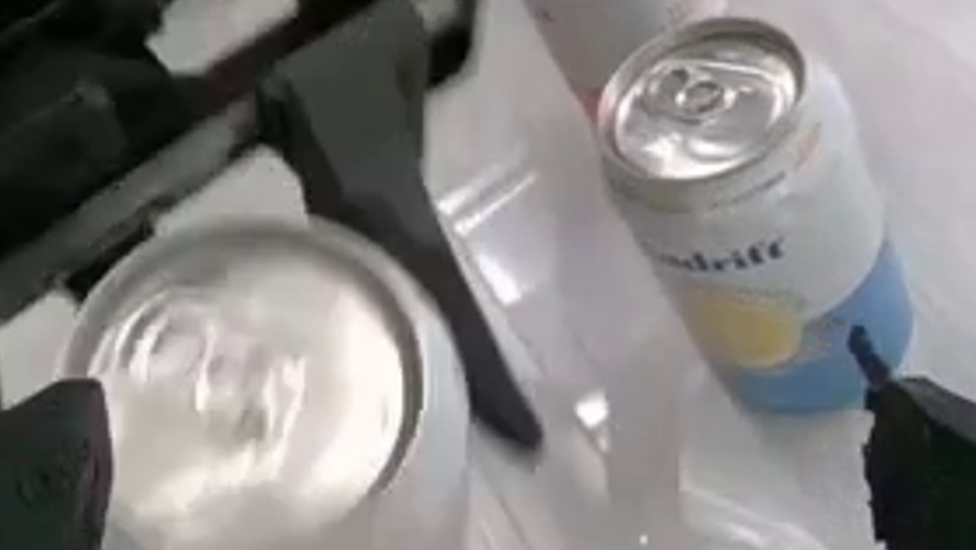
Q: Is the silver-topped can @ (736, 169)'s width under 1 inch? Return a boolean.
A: False
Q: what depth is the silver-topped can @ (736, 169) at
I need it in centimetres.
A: 27.7
